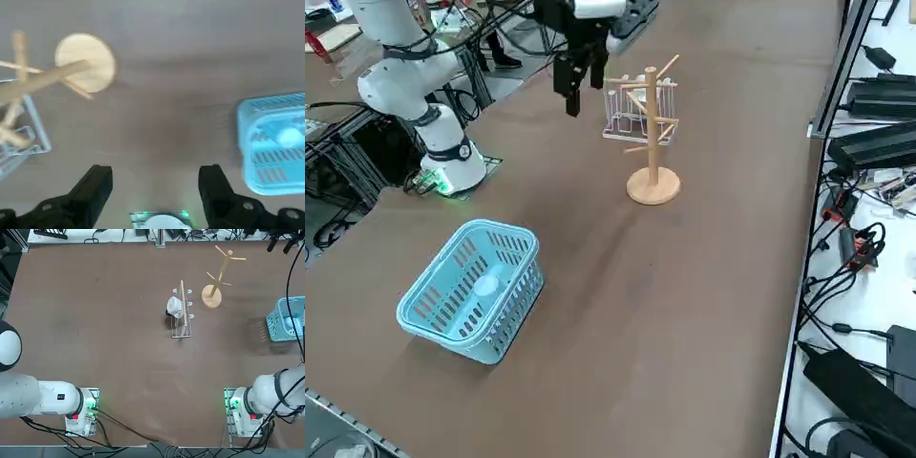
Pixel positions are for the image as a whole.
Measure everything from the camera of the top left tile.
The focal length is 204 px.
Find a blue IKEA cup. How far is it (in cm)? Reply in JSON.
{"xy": [286, 136], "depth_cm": 46.8}
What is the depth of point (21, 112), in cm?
58.0
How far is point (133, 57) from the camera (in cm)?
50.8
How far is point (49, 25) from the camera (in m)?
0.491
